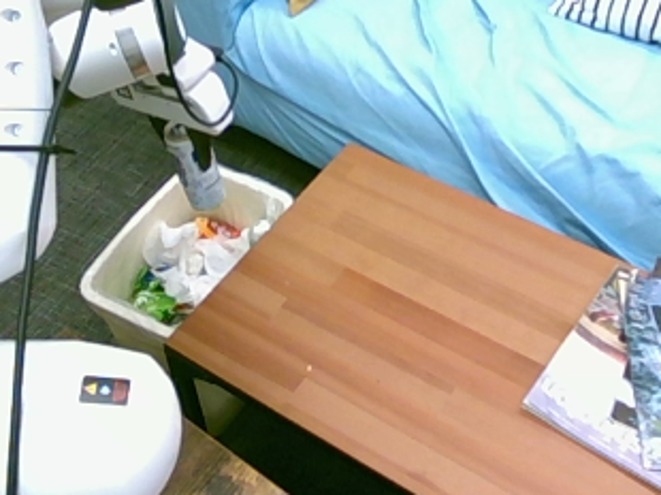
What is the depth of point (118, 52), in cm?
92.3
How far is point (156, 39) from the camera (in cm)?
92.9
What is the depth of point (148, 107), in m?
1.15
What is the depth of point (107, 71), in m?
0.93
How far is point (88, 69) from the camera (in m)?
0.92
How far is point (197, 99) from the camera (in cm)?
105.0
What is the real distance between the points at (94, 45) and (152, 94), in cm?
20.2
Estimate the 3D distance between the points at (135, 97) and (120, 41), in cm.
23.1
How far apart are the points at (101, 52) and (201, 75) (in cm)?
15.8
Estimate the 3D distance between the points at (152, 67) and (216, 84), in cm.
13.2
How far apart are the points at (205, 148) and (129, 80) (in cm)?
24.3
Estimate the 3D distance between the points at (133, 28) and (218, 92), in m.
0.17
